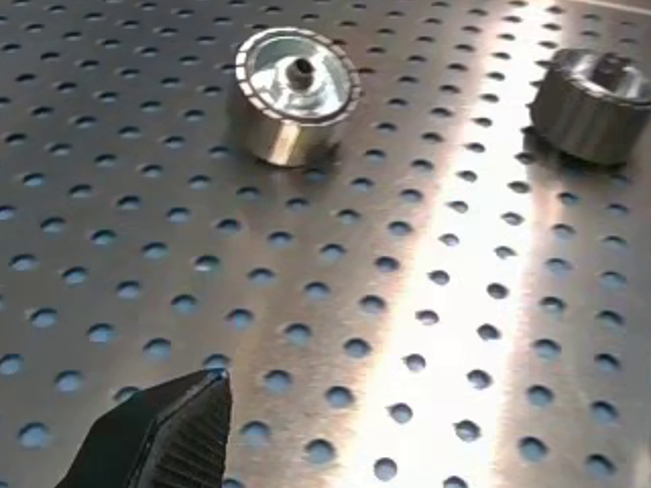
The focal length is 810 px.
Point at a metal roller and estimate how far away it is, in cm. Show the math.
Pixel: (296, 90)
Edge pixels: (293, 29), (293, 165)
Span in the image = 165 - 29 = 136 px
Physical span: about 4.5 cm
Distance = focal length * physical span / span in the image = 810 * 4.5 / 136 = 26.8 cm
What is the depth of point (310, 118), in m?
0.250
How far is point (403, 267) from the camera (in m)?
0.236
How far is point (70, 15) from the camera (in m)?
0.318
